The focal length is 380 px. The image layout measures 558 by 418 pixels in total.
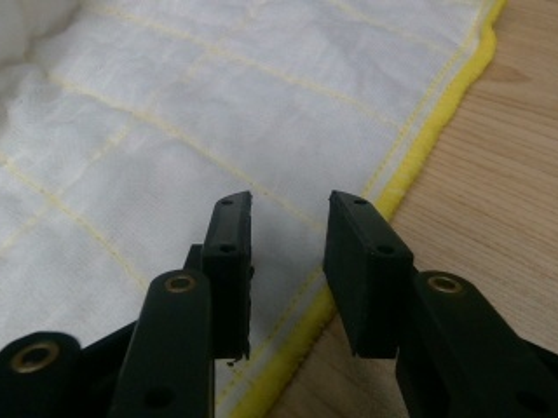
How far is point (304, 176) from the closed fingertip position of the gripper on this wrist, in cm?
2.3

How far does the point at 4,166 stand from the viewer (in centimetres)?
13.1

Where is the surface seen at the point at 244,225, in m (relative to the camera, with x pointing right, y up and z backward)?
(-0.007, -0.003, -0.079)

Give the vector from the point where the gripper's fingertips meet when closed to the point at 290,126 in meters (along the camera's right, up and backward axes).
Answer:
(0.003, 0.036, -0.024)

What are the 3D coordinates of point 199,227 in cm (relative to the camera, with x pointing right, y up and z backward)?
(-2.5, -0.6, -11.6)

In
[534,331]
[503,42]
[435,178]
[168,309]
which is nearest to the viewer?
[168,309]

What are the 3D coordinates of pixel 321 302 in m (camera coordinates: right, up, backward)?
(0.012, -0.026, -0.106)

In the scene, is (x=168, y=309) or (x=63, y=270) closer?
(x=168, y=309)

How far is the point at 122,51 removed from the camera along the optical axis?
159 mm

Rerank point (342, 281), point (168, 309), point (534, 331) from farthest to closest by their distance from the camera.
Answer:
point (534, 331)
point (342, 281)
point (168, 309)

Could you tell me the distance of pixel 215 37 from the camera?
6.37 inches

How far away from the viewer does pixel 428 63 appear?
15.2 centimetres

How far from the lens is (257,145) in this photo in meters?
0.13

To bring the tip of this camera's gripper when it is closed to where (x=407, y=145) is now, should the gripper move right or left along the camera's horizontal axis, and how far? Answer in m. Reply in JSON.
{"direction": "right", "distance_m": 0.043}

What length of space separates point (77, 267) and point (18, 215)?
0.03 m

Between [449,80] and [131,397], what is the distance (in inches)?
5.85

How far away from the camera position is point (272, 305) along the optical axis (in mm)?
106

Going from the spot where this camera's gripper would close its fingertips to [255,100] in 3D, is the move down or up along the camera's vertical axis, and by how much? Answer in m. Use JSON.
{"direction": "up", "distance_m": 0.047}

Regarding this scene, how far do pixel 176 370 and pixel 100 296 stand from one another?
0.228 ft

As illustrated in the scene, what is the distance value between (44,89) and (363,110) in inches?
5.12

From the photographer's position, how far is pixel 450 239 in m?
0.12

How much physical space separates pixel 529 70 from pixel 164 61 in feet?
0.47

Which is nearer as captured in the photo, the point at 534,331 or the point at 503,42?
the point at 534,331

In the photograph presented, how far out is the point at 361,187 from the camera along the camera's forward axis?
0.12 metres

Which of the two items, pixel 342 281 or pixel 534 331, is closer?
pixel 342 281

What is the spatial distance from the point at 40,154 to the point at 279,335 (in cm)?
10.8

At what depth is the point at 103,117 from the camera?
0.14m
